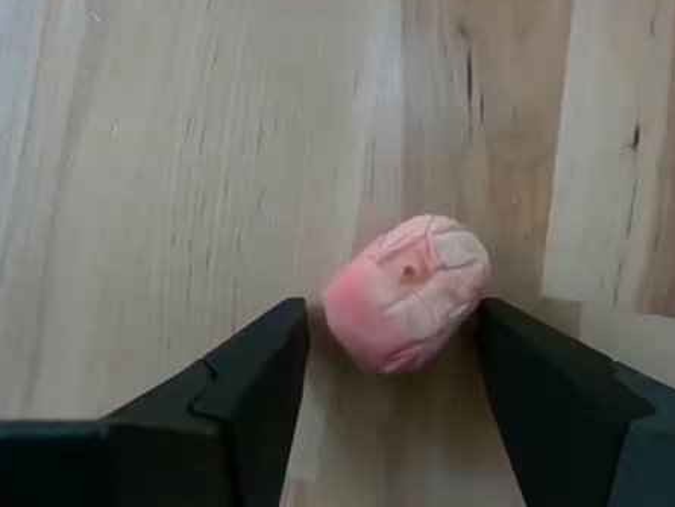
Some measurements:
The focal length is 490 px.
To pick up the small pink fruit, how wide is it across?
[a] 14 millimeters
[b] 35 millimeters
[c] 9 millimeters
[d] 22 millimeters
b

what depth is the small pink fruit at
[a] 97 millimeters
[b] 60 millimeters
a

